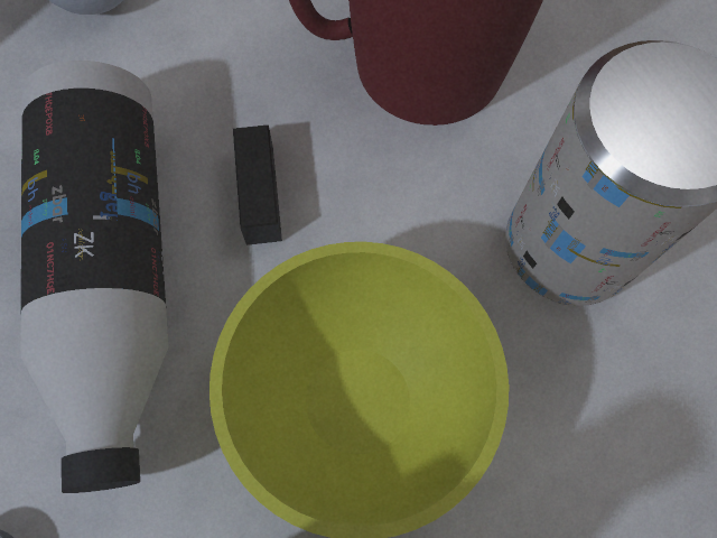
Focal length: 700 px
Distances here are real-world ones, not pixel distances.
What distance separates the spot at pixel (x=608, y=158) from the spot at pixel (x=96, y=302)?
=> 7.9 inches
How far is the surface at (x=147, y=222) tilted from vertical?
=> 22°
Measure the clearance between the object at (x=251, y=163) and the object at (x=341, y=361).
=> 1.4 inches
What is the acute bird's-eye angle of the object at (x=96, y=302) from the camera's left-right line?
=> 81°
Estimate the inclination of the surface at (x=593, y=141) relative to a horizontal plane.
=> 44°
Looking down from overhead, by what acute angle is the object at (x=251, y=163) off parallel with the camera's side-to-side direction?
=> 83°
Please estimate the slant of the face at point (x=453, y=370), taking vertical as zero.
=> 38°
